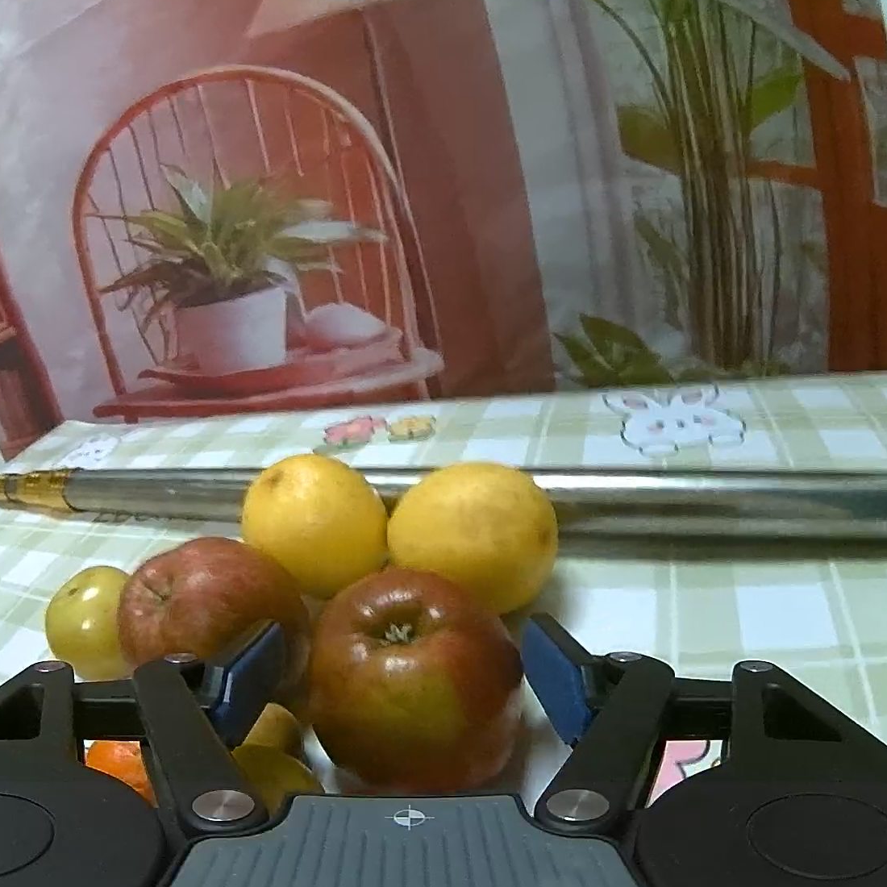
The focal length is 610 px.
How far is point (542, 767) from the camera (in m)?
0.155
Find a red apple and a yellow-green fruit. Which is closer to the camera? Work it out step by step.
Red apple: pixel (414, 672), depth ≈ 13.8 cm
Yellow-green fruit: pixel (472, 522), depth ≈ 19.5 cm
Comparison: 13.8 < 19.5
Answer: red apple
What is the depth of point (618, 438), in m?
0.312
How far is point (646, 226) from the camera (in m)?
0.481
